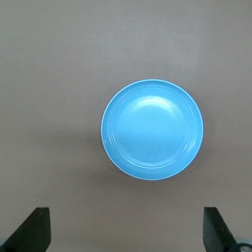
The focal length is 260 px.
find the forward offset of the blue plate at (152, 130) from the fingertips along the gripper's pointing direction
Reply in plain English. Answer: Only counting the approach direction, the blue plate at (152, 130) is forward of the fingertip plane by 35.7 centimeters.
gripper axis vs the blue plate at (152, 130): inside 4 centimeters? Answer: Yes.
